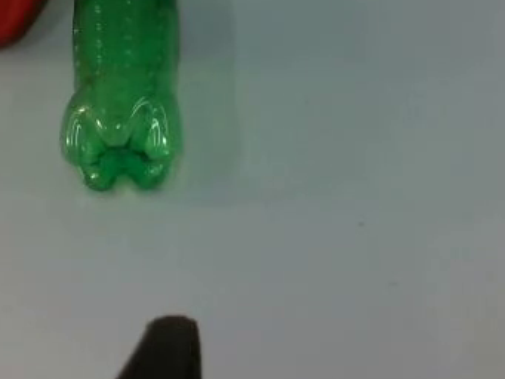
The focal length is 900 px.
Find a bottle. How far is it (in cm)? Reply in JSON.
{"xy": [123, 120], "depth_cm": 45.0}
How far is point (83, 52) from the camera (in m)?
0.486
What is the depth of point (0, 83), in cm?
53.3
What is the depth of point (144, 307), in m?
0.436
